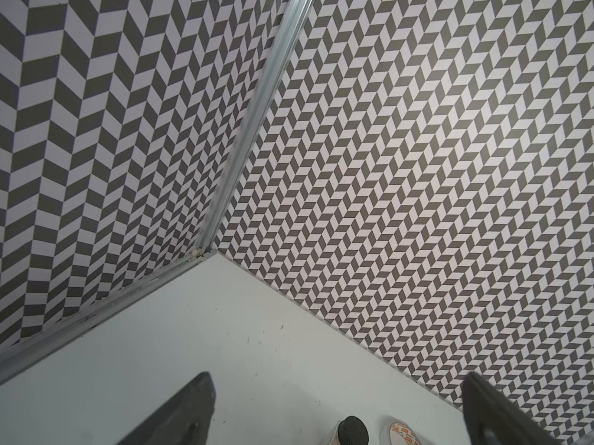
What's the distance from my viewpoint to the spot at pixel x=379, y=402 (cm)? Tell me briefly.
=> Relative to the camera, the spot at pixel x=379, y=402 sits at a depth of 51.5 cm.
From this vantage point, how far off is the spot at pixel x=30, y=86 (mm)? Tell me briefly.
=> The spot at pixel x=30, y=86 sits 260 mm from the camera.
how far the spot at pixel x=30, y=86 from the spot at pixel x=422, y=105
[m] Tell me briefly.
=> The spot at pixel x=30, y=86 and the spot at pixel x=422, y=105 are 0.559 m apart.
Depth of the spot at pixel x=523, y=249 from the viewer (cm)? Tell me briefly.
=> In camera coordinates, the spot at pixel x=523, y=249 has a depth of 50.2 cm.
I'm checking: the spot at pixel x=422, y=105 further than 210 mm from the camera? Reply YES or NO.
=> YES.
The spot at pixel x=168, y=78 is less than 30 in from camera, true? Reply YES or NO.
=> YES.
